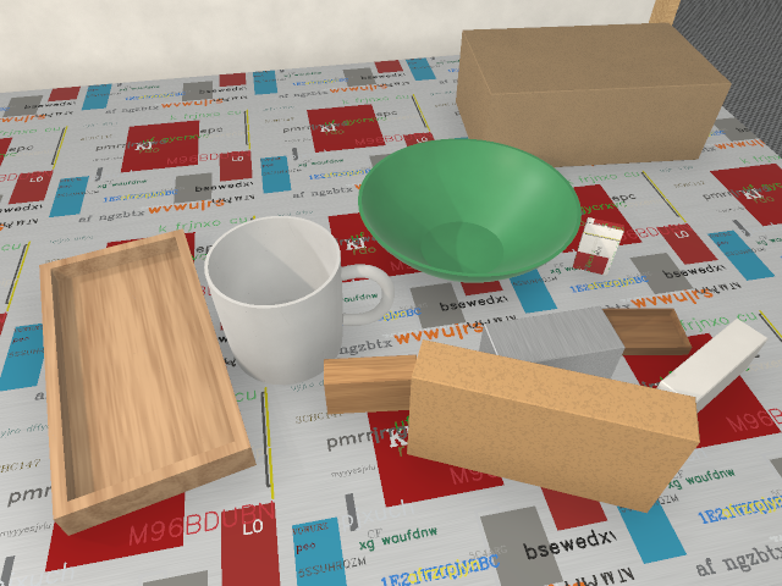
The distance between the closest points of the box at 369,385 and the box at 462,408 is 0.007 meters.
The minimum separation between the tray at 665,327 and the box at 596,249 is 0.049 meters.
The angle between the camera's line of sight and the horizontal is 46 degrees.
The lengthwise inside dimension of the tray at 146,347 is 0.228 meters.
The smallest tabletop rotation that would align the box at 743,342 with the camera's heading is 52 degrees.
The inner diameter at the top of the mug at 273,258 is 0.091 meters.
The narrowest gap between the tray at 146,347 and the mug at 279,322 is 0.007 meters.
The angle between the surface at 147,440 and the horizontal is 0 degrees.
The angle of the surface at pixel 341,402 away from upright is 0 degrees.
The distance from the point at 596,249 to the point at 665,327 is 0.088 meters.
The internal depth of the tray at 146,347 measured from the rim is 0.016 meters.
